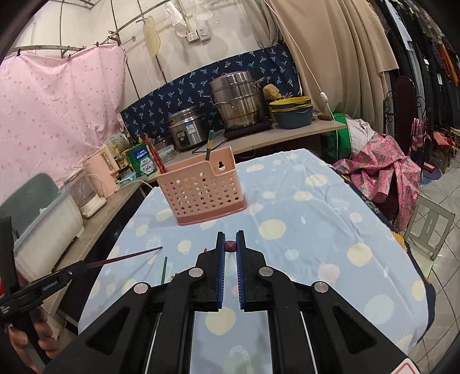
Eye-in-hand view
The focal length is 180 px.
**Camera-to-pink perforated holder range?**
399 mm

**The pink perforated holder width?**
180 mm

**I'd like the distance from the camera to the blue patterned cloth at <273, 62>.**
985 mm

